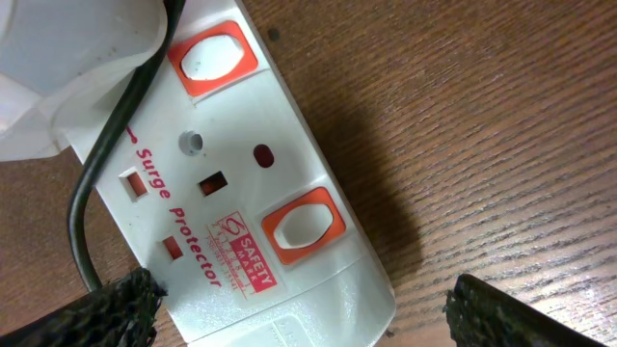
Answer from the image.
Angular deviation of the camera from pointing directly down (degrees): 10
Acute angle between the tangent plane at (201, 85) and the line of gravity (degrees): 81
